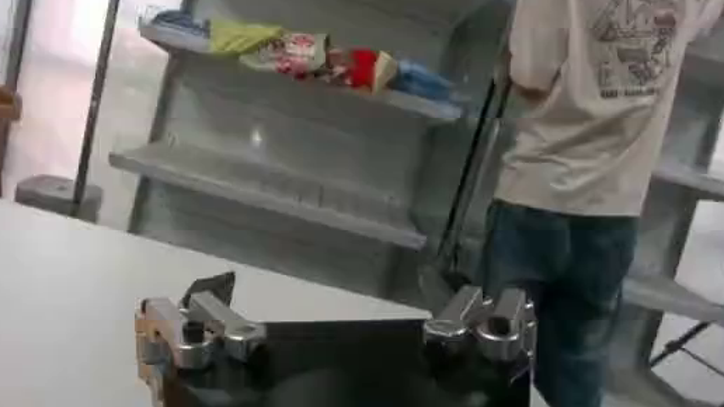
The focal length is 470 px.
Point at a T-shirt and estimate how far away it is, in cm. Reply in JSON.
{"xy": [618, 4], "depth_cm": 97.0}
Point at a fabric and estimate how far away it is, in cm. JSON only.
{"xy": [559, 256], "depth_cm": 104.1}
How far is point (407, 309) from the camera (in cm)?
57.9
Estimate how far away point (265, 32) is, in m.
1.199
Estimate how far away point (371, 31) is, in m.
1.570
